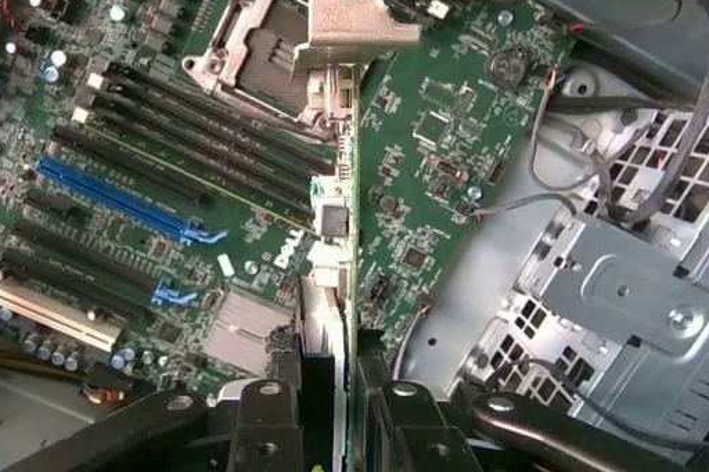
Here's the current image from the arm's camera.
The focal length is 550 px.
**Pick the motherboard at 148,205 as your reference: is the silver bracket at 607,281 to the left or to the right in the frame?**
right

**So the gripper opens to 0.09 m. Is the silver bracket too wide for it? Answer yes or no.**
No

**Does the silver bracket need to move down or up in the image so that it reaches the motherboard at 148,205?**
up

